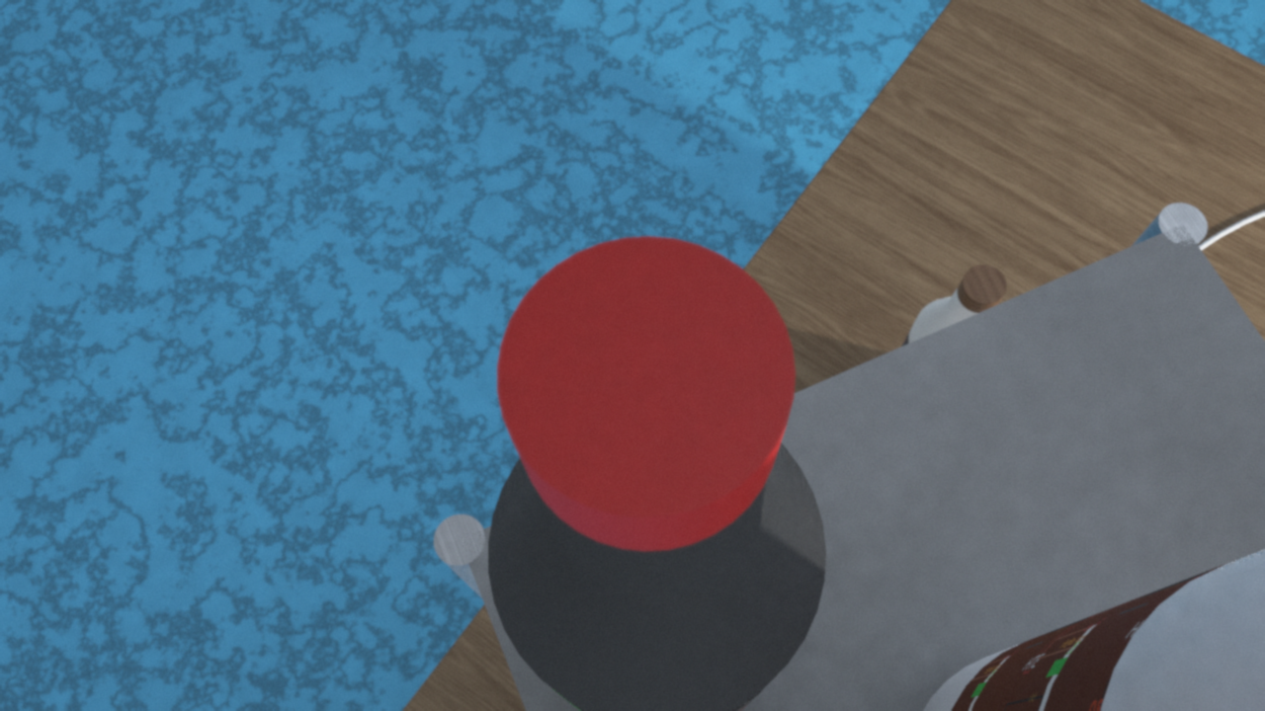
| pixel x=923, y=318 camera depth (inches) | 34.1 |
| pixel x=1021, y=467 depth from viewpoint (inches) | 13.5 |
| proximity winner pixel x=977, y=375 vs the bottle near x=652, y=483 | bottle near x=652, y=483 |
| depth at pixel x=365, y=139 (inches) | 84.7 |
